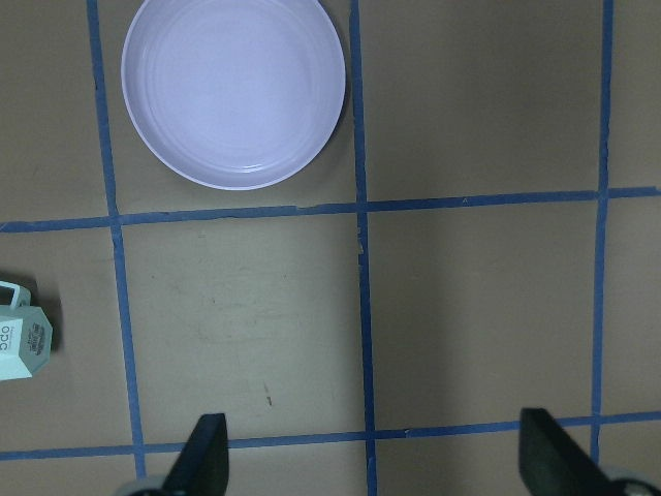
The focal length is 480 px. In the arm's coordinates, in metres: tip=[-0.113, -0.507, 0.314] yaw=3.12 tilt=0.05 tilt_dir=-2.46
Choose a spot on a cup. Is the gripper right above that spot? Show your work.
Cup: at (26, 330)
Spot straight below the gripper: (337, 281)
Offset right in the image ≈ -0.283 m
Offset up in the image ≈ -0.032 m
Image right, in the arm's axes = (cos(yaw), sin(yaw)) = (cos(3.12), sin(3.12)) = (-1.000, 0.022)
Image up, in the arm's axes = (-sin(yaw), cos(yaw)) = (-0.022, -1.000)
Move = offset right × image right + offset up × image up = -0.283 × (-1.000, 0.022) + (-0.032) × (-0.022, -1.000) = (0.284, 0.026) m
Goal = tip + move = (-0.113, -0.507) + (0.284, 0.026) = (0.171, -0.481) m
Distance to move = √(0.284² + 0.026²) = 0.285 m
Lined up (within 0.02 m)? 0.285 ≥ 0.02, so no
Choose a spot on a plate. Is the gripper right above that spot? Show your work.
Plate: at (232, 83)
Spot straight below the gripper: (337, 281)
Offset right in the image ≈ -0.094 m
Offset up in the image ≈ 0.190 m
Image right, in the arm's axes = (cos(yaw), sin(yaw)) = (cos(3.12), sin(3.12)) = (-1.000, 0.022)
Image up, in the arm's axes = (-sin(yaw), cos(yaw)) = (-0.022, -1.000)
Move = offset right × image right + offset up × image up = -0.094 × (-1.000, 0.022) + 0.190 × (-0.022, -1.000) = (0.090, -0.192) m
Goal = tip + move = (-0.113, -0.507) + (0.090, -0.192) = (-0.023, -0.699) m
Distance to move = √(0.090² + (-0.192)²) = 0.212 m
Lined up (within 0.02 m)? 0.212 ≥ 0.02, so no
